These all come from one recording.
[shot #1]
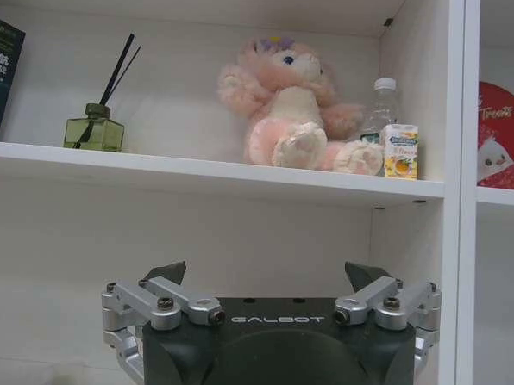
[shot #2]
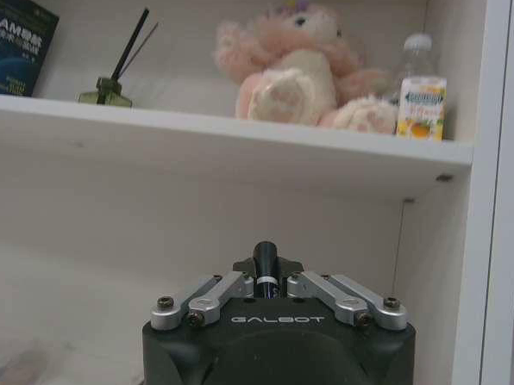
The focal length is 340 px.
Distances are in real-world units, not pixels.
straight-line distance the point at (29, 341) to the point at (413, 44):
0.713 metres.
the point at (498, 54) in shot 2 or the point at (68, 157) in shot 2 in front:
The point at (498, 54) in shot 2.
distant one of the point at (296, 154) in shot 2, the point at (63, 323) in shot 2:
The point at (63, 323) in shot 2.
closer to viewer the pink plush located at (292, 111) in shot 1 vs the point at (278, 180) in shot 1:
The point at (278, 180) in shot 1.
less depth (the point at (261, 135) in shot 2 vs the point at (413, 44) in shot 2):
The point at (261, 135) in shot 2.
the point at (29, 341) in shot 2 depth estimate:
0.532 metres.
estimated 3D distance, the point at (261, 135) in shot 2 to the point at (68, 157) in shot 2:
0.469 metres.
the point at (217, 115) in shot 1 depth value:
0.623 metres.
